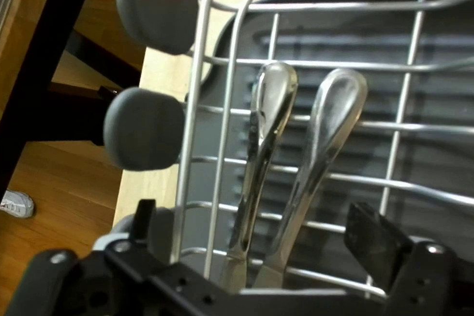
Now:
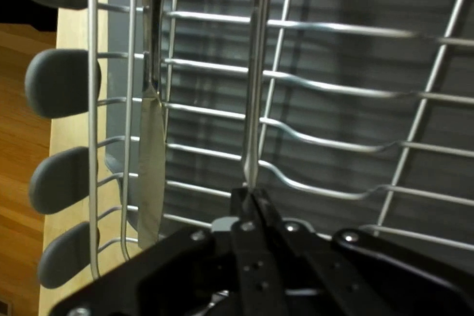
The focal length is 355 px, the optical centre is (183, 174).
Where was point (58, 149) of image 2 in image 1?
hidden
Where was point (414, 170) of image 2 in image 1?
out of view
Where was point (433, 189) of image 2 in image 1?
out of view
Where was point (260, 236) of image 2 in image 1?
on the gripper
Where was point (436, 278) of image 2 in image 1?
on the gripper
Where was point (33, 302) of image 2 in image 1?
out of view
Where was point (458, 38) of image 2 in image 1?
out of view
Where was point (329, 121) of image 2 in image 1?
hidden
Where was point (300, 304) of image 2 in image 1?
on the gripper
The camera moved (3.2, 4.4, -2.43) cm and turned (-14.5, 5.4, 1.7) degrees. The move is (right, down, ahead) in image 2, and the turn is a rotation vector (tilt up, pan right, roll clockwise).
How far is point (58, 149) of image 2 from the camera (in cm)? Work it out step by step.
In image 1: hidden, so can't triangulate
Estimated depth ≈ 36.4 cm
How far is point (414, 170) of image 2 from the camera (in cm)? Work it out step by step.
In image 1: out of view, so can't triangulate
Estimated depth ≈ 24.7 cm
